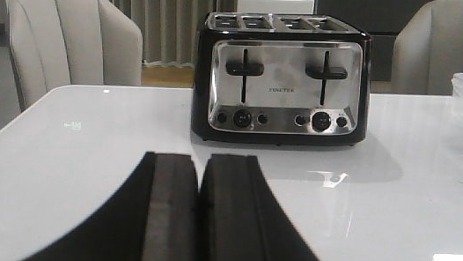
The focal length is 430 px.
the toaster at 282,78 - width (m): 0.252
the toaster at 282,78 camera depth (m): 0.621
